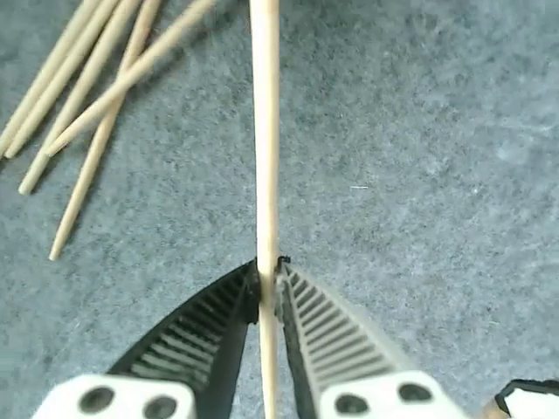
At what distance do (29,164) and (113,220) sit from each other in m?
0.054

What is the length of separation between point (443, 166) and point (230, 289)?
116 mm

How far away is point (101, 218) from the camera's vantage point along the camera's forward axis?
217 mm

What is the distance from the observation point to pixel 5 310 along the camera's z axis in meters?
0.252

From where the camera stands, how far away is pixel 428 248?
19.0 centimetres

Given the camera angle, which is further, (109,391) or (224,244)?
(224,244)

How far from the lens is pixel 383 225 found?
19.1 centimetres

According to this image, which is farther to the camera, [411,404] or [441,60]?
[441,60]

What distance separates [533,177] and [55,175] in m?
0.235

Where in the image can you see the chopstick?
[264, 131]

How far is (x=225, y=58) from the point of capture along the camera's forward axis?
178 millimetres

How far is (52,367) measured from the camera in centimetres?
26.0

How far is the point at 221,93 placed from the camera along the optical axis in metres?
0.184

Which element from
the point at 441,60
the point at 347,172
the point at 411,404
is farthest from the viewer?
the point at 347,172

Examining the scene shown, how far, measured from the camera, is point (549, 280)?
0.185 metres

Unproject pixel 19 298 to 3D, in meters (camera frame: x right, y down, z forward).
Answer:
(-0.162, 0.055, 0.246)

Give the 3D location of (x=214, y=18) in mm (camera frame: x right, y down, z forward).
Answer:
(-28, -84, 174)

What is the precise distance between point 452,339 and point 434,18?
0.497 feet
